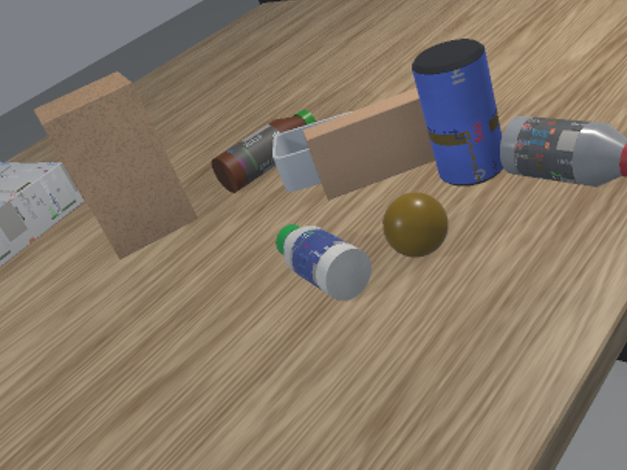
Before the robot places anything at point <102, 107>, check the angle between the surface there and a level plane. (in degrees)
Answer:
89
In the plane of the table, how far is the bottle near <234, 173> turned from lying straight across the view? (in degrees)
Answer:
41
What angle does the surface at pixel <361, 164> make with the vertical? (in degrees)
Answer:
0
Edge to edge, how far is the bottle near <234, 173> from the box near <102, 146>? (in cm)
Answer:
4.5
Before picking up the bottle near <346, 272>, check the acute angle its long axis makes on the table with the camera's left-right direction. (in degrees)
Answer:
56
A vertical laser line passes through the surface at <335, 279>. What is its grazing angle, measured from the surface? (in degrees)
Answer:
1
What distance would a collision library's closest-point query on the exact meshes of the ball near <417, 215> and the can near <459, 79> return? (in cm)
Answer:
7.0
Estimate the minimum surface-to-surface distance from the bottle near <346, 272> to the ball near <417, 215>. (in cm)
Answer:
2.3
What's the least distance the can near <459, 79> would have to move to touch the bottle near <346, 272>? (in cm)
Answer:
13.4
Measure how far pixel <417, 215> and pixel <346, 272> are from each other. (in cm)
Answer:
7.3
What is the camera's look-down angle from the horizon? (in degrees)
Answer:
30
